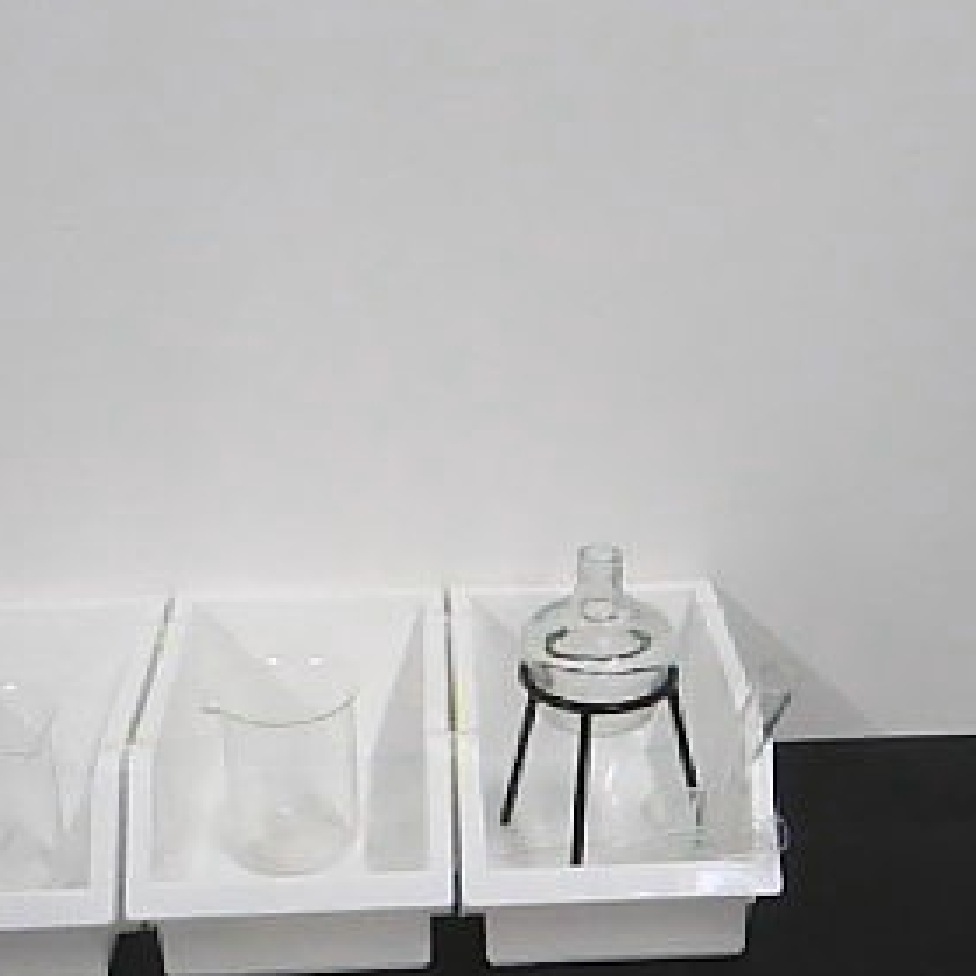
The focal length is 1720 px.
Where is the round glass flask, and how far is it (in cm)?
(599, 666), 87.5 cm
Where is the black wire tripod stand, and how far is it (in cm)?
(585, 711), 87.1 cm
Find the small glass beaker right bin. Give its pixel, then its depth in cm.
(736, 795), 84.0 cm
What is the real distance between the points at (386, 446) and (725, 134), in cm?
25.0
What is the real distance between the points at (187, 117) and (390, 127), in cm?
10.4
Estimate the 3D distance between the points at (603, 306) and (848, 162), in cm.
15.1
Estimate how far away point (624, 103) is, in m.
0.901
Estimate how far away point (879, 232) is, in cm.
93.8
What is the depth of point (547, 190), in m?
0.919
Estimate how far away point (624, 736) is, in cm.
103.5
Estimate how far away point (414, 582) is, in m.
1.001
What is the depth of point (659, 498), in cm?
99.6
